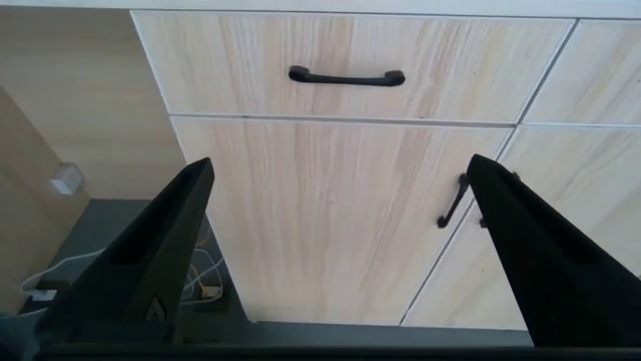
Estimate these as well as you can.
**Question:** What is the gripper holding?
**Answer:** nothing

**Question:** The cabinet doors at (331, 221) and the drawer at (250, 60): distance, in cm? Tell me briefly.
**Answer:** They're about 34.4 centimeters apart.

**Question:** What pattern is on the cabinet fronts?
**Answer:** They have a pale wood-grain pattern with streaks running up and down.

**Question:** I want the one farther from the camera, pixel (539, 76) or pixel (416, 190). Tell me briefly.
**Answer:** Pixel (416, 190) is the farther one.

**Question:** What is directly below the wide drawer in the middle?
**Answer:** a cabinet door

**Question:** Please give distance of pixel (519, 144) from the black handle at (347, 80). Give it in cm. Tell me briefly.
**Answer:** Close to 29.3 centimeters.

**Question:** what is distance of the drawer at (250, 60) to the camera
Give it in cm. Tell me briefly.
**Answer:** Roughly 36.8 centimeters from the viewpoint.

